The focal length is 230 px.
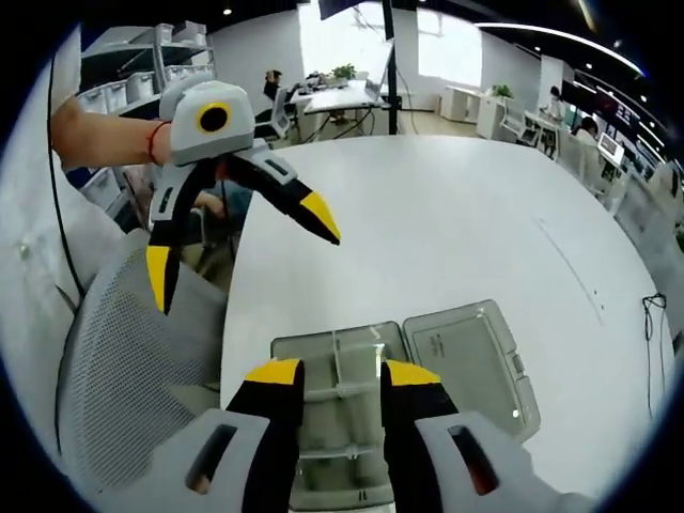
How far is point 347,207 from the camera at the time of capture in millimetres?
382

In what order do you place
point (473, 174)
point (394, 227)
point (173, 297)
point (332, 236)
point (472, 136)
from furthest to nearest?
1. point (472, 136)
2. point (473, 174)
3. point (394, 227)
4. point (173, 297)
5. point (332, 236)

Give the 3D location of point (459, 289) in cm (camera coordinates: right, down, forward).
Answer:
(14.6, 3.5, 25.7)

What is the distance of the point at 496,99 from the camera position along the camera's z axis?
216.3cm

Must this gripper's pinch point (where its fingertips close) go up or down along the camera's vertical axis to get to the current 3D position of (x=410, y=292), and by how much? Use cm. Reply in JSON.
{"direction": "up", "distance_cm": 2.4}

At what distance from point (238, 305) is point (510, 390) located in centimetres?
32.7

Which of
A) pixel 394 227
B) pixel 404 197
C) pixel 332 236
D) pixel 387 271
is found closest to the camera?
pixel 332 236

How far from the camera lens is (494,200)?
0.381 metres

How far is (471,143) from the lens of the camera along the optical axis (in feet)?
2.010

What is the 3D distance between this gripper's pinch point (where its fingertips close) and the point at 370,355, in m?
0.098

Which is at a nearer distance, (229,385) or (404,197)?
(229,385)

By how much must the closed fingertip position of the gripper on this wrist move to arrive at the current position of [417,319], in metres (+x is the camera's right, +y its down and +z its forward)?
(0.065, -0.008, 0.072)

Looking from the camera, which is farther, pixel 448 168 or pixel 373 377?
pixel 448 168

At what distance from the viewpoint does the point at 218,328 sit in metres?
0.251

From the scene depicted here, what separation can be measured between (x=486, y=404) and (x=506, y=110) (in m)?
3.801

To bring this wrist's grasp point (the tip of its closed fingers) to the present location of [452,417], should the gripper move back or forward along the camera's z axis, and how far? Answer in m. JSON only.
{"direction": "back", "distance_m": 0.071}

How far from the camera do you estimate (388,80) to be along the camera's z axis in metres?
0.634

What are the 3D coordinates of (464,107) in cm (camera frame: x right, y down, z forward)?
(241.8, -306.4, 324.5)

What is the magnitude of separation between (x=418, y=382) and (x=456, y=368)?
0.126m

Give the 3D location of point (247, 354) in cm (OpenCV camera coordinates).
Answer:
(-10.7, 10.4, 22.1)

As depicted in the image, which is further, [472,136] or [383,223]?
[472,136]

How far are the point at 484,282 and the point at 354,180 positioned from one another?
0.319 meters

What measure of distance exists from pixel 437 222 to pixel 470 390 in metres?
0.261

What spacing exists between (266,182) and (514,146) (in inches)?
39.29

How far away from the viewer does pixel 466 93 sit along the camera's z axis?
290.6 centimetres

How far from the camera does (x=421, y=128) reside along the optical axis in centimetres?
299.2

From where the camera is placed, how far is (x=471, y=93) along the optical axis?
276.0 centimetres
